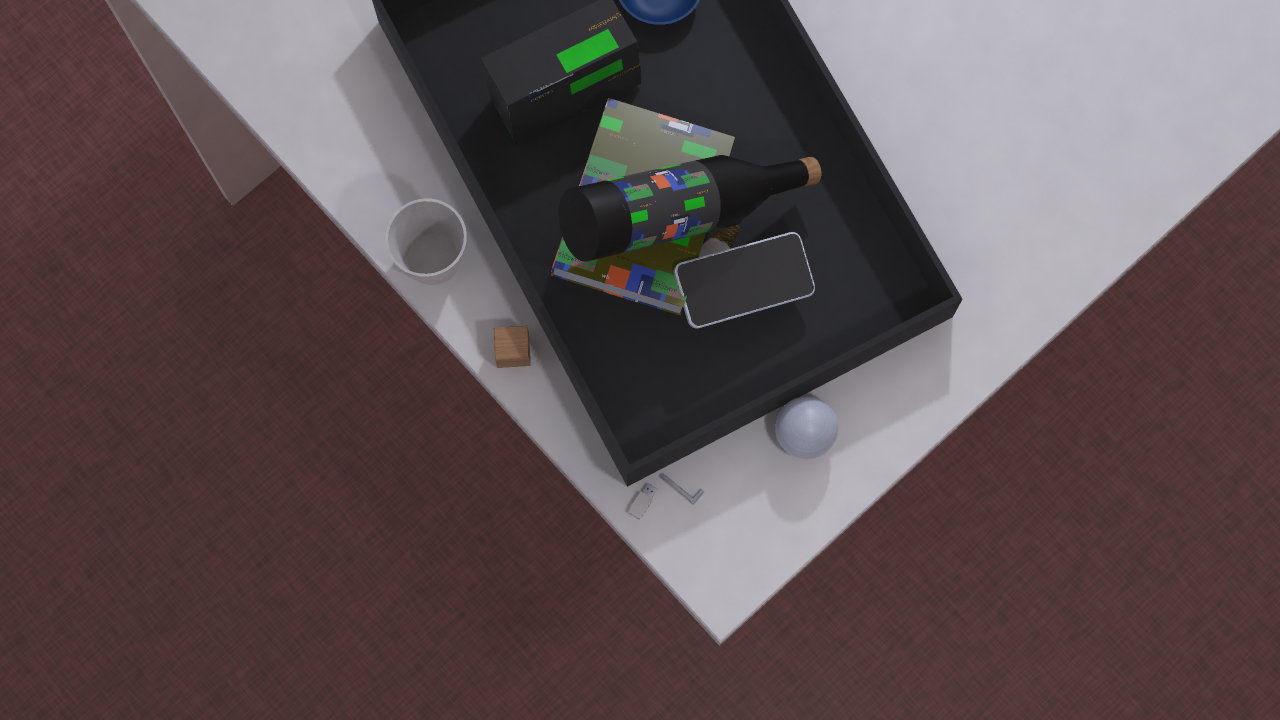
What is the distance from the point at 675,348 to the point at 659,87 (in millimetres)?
300

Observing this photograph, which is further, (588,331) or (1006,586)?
(1006,586)

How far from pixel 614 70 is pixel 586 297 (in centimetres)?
24.8

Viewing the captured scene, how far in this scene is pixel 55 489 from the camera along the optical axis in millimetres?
3227

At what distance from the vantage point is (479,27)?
241.7cm

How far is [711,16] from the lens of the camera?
7.939 feet

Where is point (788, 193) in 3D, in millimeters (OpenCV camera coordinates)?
(163, -183, 2371)

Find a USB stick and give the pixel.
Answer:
(642, 501)

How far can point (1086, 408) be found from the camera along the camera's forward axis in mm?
3255

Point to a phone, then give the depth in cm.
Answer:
(744,279), 228.4 cm

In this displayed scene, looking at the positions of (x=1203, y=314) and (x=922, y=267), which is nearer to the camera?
(x=922, y=267)

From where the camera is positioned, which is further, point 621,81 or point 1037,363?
point 1037,363

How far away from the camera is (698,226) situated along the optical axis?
2.222 meters

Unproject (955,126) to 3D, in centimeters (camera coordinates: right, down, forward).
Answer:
(35.1, -25.9, 239.2)

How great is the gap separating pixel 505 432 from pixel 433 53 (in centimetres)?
95.2

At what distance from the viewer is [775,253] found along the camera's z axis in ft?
7.536

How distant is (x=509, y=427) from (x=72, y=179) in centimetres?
78.9

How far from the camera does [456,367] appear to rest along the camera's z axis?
3271mm

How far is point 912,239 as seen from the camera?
7.587ft
